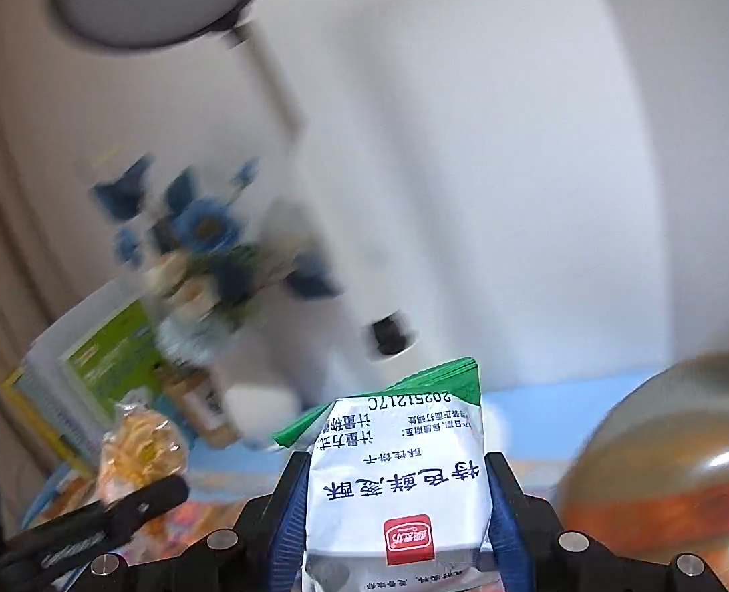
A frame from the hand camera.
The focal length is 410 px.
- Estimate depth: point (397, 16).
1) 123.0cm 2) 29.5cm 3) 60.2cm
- 2
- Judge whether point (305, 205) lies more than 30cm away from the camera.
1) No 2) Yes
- 2
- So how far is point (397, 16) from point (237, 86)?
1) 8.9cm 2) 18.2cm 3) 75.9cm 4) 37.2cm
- 2
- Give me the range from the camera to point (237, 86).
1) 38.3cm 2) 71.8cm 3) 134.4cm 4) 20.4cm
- 1
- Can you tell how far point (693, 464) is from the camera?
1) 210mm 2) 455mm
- 1
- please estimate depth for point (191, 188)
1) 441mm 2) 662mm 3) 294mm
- 1
